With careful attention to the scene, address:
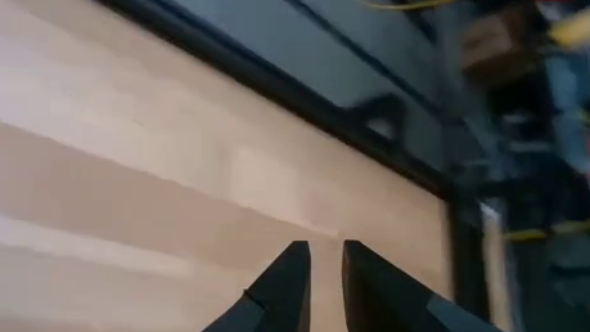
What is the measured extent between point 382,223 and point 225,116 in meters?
0.213

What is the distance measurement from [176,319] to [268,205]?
11.3cm

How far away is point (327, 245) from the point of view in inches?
14.45

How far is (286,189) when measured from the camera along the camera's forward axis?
1.134ft

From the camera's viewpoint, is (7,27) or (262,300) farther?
(7,27)

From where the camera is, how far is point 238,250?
296mm

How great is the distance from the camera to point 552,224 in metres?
2.352

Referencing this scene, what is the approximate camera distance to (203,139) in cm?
29.7

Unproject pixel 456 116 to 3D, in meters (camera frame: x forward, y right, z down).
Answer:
(3.111, 1.183, -0.359)

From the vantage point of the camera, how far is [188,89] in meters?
0.298

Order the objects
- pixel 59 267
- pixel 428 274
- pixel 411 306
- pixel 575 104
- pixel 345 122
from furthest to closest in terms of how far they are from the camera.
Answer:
pixel 575 104 → pixel 428 274 → pixel 345 122 → pixel 59 267 → pixel 411 306

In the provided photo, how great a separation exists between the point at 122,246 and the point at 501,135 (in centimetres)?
308.0

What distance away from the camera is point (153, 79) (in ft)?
0.915

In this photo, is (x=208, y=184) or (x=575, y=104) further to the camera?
(x=575, y=104)

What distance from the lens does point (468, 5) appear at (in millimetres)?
3360

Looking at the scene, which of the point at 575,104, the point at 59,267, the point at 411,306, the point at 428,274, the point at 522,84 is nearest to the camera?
the point at 411,306

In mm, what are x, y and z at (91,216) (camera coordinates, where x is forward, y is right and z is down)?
(228, -114, 29)

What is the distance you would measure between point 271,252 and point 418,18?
309.0cm

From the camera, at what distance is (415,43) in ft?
9.584

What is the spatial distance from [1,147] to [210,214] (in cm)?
12.9

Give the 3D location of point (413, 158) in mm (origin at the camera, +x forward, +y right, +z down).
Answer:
(486, 136, -8)

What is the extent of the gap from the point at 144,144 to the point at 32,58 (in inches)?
3.00

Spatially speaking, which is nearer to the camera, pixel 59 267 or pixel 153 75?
pixel 59 267
